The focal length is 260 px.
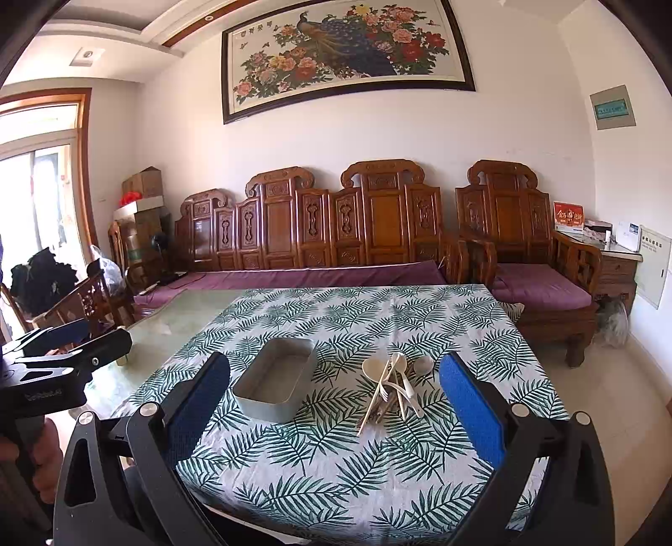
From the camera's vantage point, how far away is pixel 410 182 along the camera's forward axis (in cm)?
142.6

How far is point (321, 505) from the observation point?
0.837 feet

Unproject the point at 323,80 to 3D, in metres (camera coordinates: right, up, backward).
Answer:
(-0.072, 1.335, -1.320)

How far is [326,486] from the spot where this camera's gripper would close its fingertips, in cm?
29.7

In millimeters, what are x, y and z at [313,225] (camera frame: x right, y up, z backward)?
(-136, 368, -1616)

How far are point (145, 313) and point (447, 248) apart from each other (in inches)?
77.31

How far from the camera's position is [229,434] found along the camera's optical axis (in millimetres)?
381

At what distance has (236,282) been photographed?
4.940 feet

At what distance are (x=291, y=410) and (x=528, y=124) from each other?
78.04 inches

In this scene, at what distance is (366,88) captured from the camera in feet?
4.236

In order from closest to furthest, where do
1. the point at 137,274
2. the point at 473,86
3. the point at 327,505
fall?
1. the point at 327,505
2. the point at 473,86
3. the point at 137,274

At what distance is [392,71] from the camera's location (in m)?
1.202

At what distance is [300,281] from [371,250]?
1.544 ft

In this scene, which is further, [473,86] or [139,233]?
[139,233]

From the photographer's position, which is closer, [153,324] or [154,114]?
[153,324]

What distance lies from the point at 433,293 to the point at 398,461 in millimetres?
628

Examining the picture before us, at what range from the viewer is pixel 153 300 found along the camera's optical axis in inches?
54.88

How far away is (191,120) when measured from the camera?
62.90 inches

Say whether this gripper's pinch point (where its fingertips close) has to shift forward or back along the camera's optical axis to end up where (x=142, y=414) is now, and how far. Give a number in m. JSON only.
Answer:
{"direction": "back", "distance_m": 0.071}

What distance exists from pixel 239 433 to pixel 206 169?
1.975 metres

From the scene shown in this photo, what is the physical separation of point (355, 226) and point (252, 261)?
760 mm

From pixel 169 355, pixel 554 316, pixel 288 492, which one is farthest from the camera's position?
pixel 554 316

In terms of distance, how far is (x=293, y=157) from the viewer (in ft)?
5.169

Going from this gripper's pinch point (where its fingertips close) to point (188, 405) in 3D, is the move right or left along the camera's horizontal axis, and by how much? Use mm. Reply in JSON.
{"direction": "left", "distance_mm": 52}

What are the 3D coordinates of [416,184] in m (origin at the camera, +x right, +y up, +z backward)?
(0.487, 0.592, -1.416)

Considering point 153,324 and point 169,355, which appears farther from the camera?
point 153,324

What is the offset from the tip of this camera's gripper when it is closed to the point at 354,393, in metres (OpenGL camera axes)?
(0.038, -0.177, -0.340)
